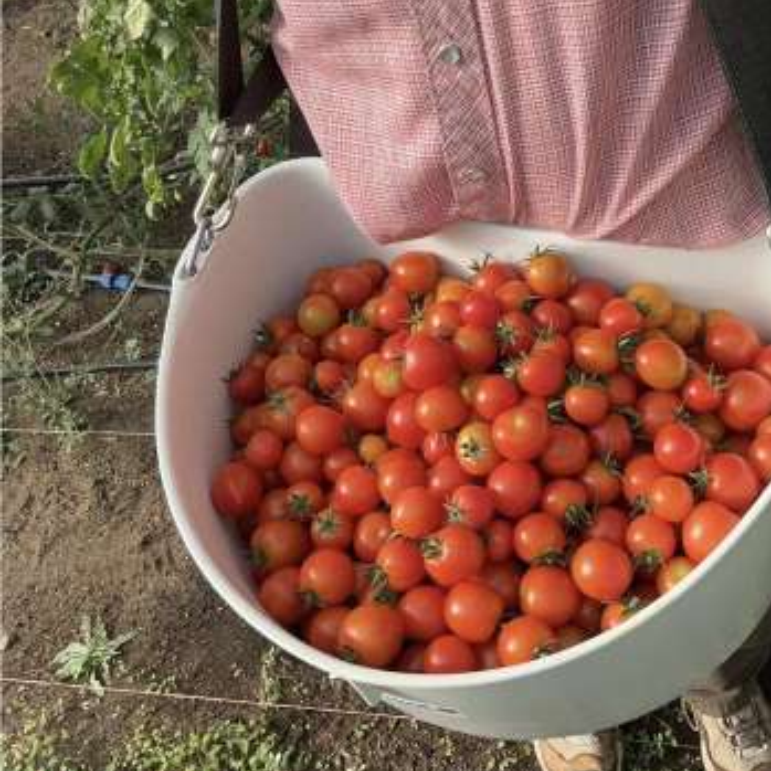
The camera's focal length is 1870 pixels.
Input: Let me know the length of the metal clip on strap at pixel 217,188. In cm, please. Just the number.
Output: 9.7
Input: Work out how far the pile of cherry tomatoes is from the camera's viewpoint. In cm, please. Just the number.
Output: 113.4
